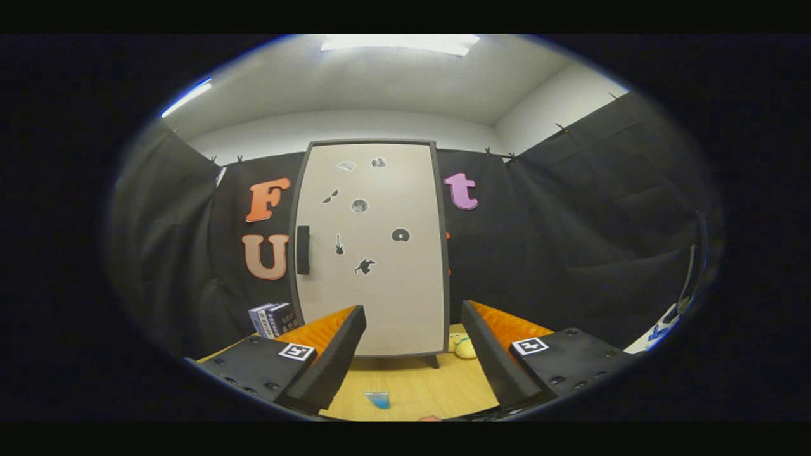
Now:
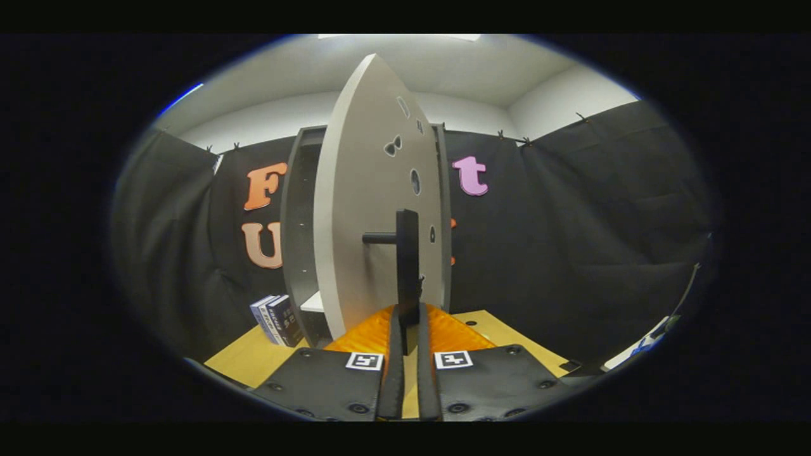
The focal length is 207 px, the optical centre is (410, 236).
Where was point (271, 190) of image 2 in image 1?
[273, 203]
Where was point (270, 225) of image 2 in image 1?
[271, 237]
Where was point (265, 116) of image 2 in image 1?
[265, 135]
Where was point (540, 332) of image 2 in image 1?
hidden
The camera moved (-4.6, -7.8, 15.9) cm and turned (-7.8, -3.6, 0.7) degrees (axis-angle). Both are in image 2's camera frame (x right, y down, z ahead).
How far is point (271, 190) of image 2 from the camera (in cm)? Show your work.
In image 1: (273, 203)
Lens distortion: too large to triangulate
Depth by eye ≈ 91.2 cm
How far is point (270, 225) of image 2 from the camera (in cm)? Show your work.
In image 1: (271, 237)
Lens distortion: too large to triangulate
Depth by eye ≈ 89.1 cm
